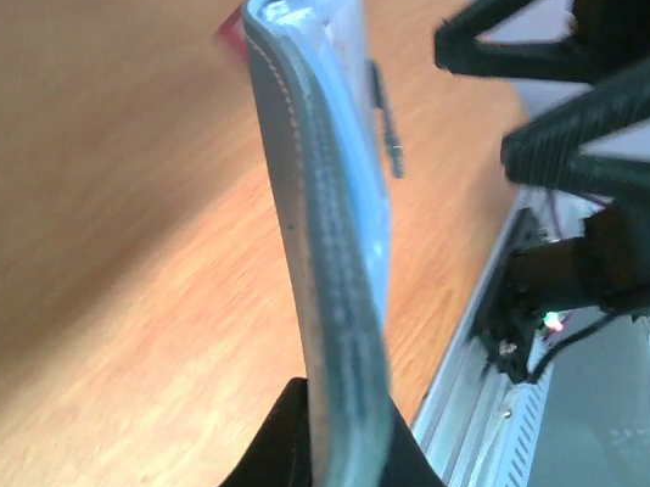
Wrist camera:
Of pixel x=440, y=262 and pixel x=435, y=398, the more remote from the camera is pixel x=440, y=262.
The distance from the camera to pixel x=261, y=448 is 7 cm.
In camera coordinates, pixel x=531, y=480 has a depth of 38 cm.
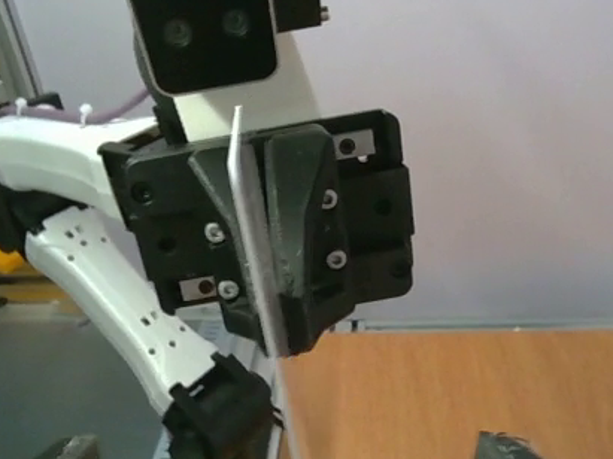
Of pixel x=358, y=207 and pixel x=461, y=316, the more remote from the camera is pixel x=461, y=316.
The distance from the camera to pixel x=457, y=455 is 57 cm.
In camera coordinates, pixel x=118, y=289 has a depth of 49 cm.
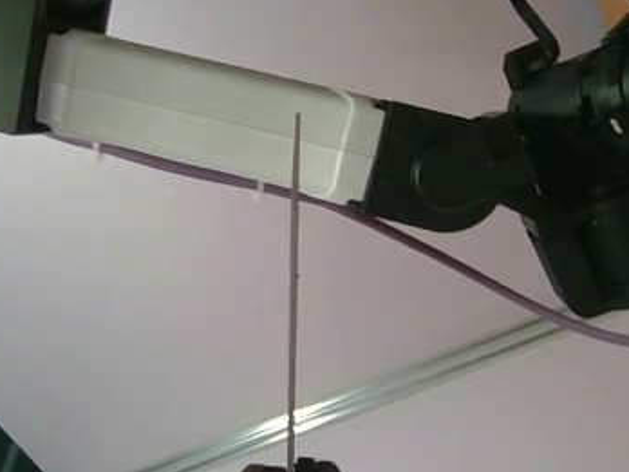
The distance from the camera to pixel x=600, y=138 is 33 cm.
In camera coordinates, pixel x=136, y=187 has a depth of 82 cm.
